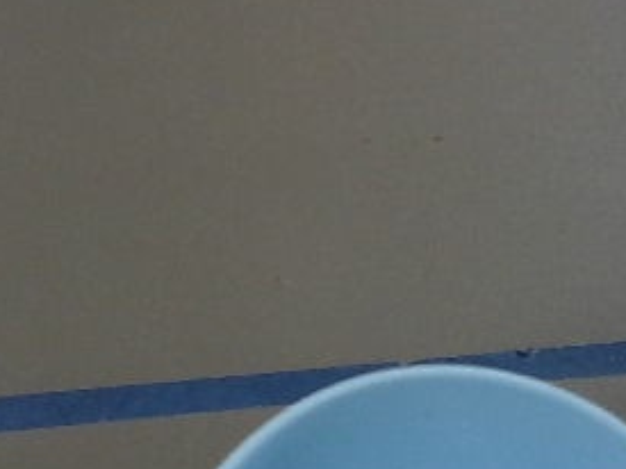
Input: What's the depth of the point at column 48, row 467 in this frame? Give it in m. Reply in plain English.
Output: Looks like 0.249 metres.
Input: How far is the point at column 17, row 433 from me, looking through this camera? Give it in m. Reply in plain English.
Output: I'd estimate 0.254 metres.
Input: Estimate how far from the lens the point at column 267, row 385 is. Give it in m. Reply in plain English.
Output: I'd say 0.263 metres.
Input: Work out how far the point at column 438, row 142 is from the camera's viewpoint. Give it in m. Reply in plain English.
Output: It's about 0.317 metres away.
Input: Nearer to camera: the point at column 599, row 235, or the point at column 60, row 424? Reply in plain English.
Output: The point at column 60, row 424 is the nearer one.
